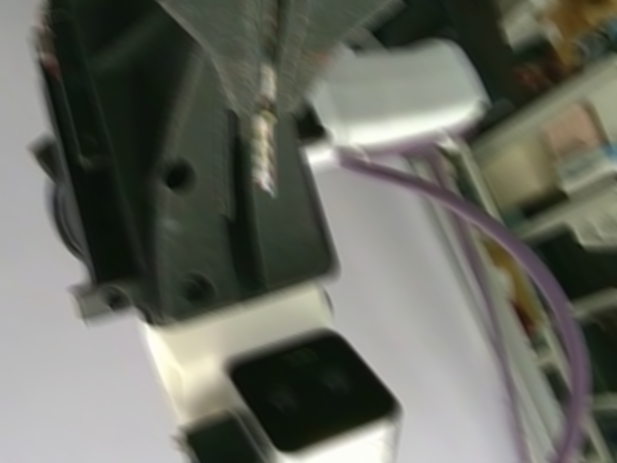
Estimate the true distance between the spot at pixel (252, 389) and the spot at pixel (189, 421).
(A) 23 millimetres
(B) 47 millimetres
(A) 23 millimetres
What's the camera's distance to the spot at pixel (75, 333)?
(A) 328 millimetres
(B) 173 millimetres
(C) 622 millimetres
(C) 622 millimetres
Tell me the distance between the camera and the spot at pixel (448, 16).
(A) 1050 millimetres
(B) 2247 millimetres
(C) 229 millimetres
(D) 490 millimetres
(D) 490 millimetres
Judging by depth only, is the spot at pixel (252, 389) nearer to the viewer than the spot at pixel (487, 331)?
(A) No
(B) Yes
(B) Yes
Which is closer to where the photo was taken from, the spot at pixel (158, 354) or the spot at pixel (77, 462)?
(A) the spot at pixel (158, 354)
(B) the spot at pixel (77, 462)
(A) the spot at pixel (158, 354)
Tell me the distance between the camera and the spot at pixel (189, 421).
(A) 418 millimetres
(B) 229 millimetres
(B) 229 millimetres
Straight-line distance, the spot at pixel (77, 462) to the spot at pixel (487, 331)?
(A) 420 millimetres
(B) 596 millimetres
(A) 420 millimetres
